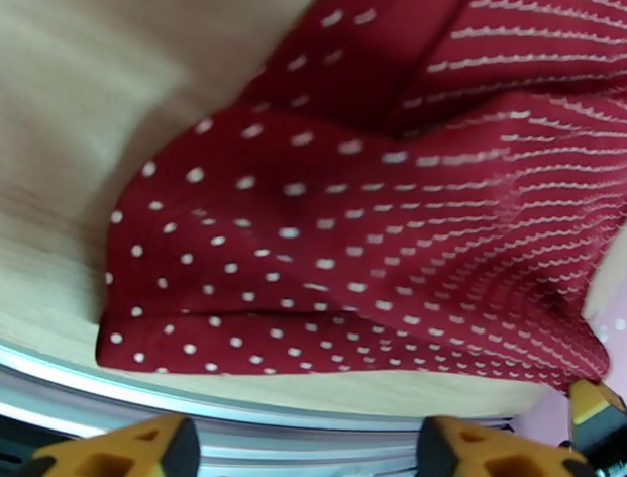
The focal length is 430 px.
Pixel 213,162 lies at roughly 111 millimetres from the camera.
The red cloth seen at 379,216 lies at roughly 132 millimetres from the camera.
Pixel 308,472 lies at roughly 274 millimetres from the camera.
